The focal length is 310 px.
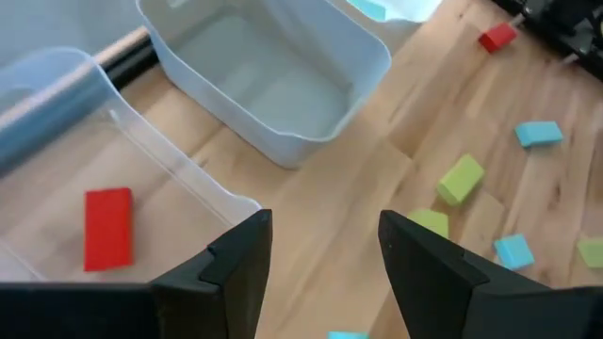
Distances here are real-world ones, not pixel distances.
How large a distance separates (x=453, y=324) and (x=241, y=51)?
0.337 meters

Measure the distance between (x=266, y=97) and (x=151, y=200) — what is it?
0.501 ft

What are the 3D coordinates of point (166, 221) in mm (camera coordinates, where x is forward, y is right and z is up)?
(261, -118, -42)

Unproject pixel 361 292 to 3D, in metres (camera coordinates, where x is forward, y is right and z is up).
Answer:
(0.282, 0.053, -0.111)

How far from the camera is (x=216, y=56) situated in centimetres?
32.7

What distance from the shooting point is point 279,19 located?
0.342m

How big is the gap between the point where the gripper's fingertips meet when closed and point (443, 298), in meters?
0.046

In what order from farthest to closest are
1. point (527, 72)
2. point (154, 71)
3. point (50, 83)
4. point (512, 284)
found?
point (527, 72), point (154, 71), point (50, 83), point (512, 284)

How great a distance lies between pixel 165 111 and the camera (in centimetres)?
29.6

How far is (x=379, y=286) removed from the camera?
288mm

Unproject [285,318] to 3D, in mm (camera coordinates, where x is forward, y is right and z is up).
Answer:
(257, -16, -124)

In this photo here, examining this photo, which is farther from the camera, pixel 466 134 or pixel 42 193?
pixel 466 134

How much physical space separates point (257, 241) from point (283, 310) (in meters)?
0.205

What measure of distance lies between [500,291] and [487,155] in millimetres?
385

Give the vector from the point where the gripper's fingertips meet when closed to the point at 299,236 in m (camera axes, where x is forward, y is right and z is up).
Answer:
(0.176, -0.014, -0.041)

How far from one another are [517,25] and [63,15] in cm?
64.4

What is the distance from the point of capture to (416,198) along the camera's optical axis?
33.4cm

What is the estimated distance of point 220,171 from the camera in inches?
11.36

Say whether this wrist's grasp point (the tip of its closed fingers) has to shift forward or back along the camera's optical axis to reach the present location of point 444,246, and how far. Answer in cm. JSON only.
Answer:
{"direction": "back", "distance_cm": 3.2}

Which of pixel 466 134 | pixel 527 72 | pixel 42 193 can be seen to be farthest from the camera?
pixel 527 72

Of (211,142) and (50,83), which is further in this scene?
(211,142)

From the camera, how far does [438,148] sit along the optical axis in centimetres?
36.8

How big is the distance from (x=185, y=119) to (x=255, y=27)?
0.144 meters

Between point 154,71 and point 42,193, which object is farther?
point 154,71

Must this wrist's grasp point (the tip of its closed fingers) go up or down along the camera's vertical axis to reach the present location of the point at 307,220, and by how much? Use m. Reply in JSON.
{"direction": "down", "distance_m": 0.027}

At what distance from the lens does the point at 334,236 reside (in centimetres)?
29.4

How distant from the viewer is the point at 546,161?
40.9 centimetres
